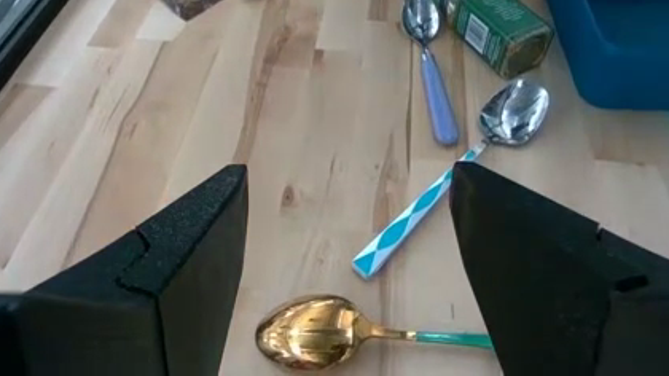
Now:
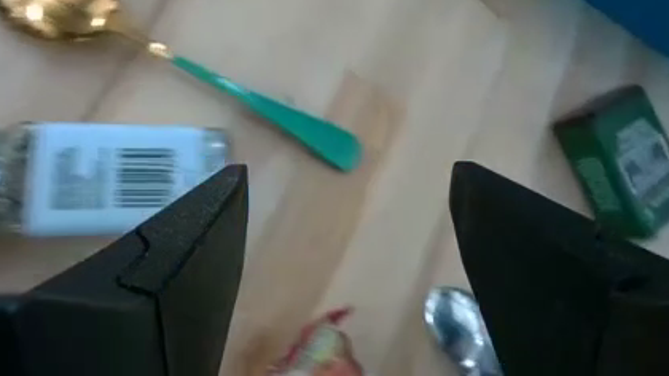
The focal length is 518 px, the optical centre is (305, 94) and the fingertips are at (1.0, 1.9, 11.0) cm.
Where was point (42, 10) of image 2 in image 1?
[298, 344]
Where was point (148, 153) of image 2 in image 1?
out of view
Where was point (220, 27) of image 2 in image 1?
[435, 293]
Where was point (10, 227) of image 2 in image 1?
out of view
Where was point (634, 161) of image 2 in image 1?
out of view
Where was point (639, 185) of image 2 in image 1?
out of view
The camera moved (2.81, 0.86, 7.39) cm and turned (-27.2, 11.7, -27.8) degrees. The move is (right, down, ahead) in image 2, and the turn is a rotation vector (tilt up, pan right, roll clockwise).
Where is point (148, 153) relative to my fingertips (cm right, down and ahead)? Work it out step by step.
Same point in image 1: out of view, so can't triangulate
Depth by eye ≈ 19.9 cm
Right of the camera = (x - centre x) * depth / focal length = (148 - 305) * 19.9 / 518 = -6.0 cm
Down from the camera = (y - centre y) * depth / focal length = (153 - 94) * 19.9 / 518 = 2.3 cm
From the fingertips = (right, down, depth) - fingertips = (-6.0, 2.3, 19.9) - (1.0, 1.9, 11.0) = (-7.0, 0.4, 8.9) cm
Between the fingers? no
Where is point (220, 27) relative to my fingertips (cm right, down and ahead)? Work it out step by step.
Same point in image 1: (435, 293)
Lens distortion: small
Without the rotation = (435, 293) rotated by (27.2, -11.7, 27.8) degrees = (282, 54)
Shift in x = 282 - 220 = 62 px
Pixels from centre = 282 - 305 = -23 px
Depth = (focal length * move right - pixels from centre * move ahead) / shift = (518 * 2.81 - (-23) * 7.39) / 62 = (1455.58 - (-169.97)) / 62 = 1625.55 / 62 = 26.2 cm
Right of the camera = (x - centre x) * depth / focal length = (220 - 305) * 26.2 / 518 = -4.3 cm
Down from the camera = (y - centre y) * depth / focal length = (27 - 94) * 26.2 / 518 = -3.4 cm
From the fingertips = (right, down, depth) - fingertips = (-4.3, -3.4, 26.2) - (1.0, 1.9, 11.0) = (-5.3, -5.3, 15.2) cm
Between the fingers? no
